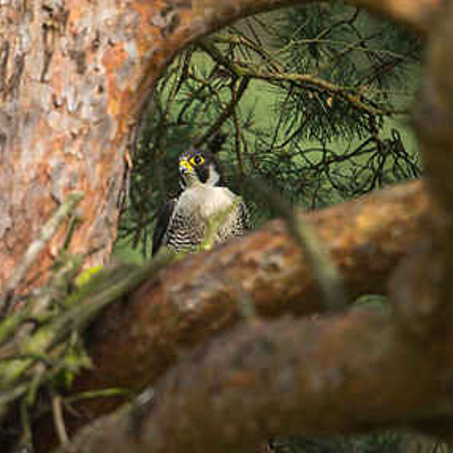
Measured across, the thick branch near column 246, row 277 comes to 14 centimeters.
